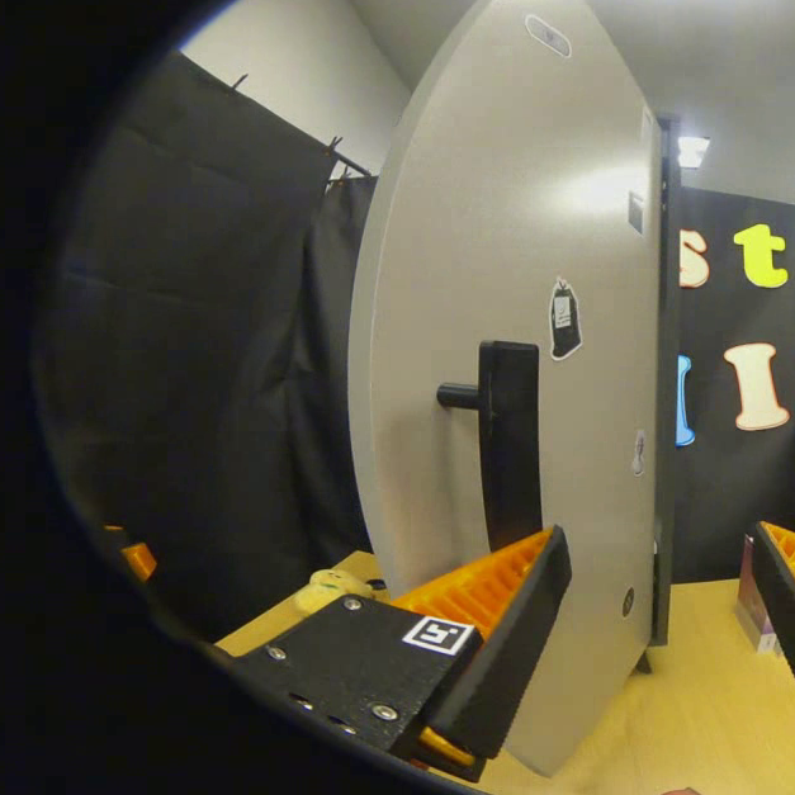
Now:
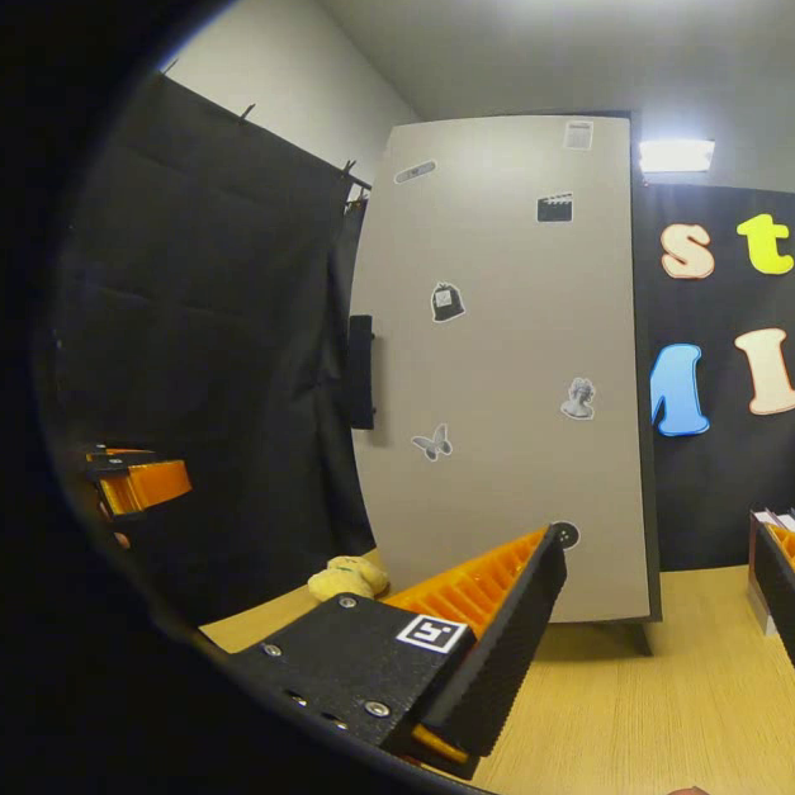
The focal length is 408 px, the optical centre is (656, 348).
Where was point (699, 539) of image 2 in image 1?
[683, 553]
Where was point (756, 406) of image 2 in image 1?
[742, 421]
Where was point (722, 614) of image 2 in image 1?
[711, 629]
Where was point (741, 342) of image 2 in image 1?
[730, 356]
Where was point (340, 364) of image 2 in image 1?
[313, 356]
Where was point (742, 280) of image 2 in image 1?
[735, 292]
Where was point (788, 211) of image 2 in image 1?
[785, 222]
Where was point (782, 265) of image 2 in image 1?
[776, 279]
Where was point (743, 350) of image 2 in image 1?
[732, 364]
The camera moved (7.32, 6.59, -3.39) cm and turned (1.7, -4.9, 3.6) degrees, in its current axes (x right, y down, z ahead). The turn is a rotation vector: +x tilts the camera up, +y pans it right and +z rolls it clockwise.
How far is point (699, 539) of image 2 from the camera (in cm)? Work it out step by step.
Same point in image 1: (683, 553)
Lens distortion: too large to triangulate
Depth ~ 105.5 cm
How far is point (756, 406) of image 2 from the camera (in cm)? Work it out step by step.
Same point in image 1: (742, 421)
Lens distortion: too large to triangulate
Depth ~ 118.2 cm
